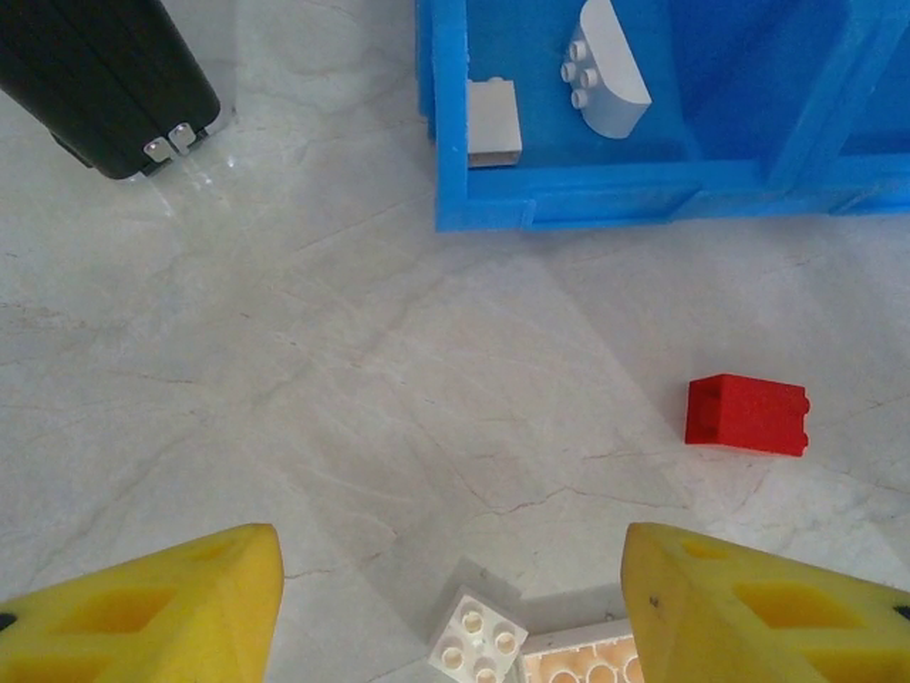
<question>Please report the distance between the lens and the red lego near [747, 414]. [cm] Reply in plain English.</question>
<answer>About 24.3 centimeters from the camera.</answer>
<question>Can I get the width of the red lego near [747, 414]? [cm] Reply in plain English.</question>
<answer>Something like 3.1 centimeters.</answer>
<question>how far the white lego near [478, 638] from the red lego near [747, 414]
[cm] Reply in plain English.</question>
<answer>I get 15.0 centimeters.</answer>
<question>From this vantage point, how far off is the white lego near [478, 638]? [cm] Reply in plain English.</question>
<answer>That's 23.2 centimeters.</answer>
